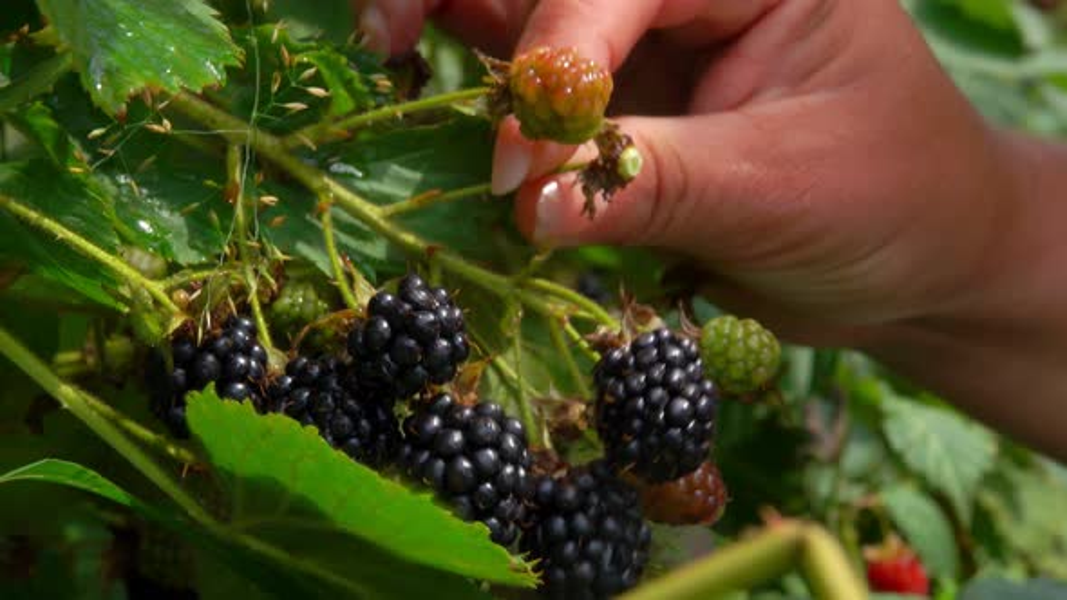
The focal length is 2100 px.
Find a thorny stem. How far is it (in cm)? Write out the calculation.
Location: (375, 116)
Edge pixels: (283, 143), (487, 89)
Apparent span = √((487 - 283)² + (143 - 89)²) = 211 px
Physical span ≈ 3.8 cm
Distance from the camera = focal length · physical span / apparent span = 2100 · 3.8 / 211 = 37.8 cm
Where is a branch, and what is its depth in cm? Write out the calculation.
Location: (353, 203)
Edge pixels: (172, 98), (617, 326)
Apparent span = √((617 - 172)² + (326 - 98)²) = 500 px
Physical span ≈ 9.1 cm
Distance from the camera = focal length · physical span / apparent span = 2100 · 9.1 / 500 = 38.2 cm
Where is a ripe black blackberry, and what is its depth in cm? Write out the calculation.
Location: (655, 407)
Edge pixels: (650, 333), (660, 481)
Apparent span = √((660 - 650)² + (481 - 333)²) = 148 px
Physical span ≈ 2.6 cm
Distance from the camera = focal length · physical span / apparent span = 2100 · 2.6 / 148 = 36.9 cm
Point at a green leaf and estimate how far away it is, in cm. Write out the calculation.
Location: (337, 494)
Edge pixels: (188, 418), (528, 584)
Apparent span = √((528 - 188)² + (584 - 418)²) = 378 px
Physical span ≈ 5.9 cm
Distance from the camera = focal length · physical span / apparent span = 2100 · 5.9 / 378 = 32.8 cm
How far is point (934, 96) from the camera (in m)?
0.50
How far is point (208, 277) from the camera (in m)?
0.35
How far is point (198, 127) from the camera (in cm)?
38.3
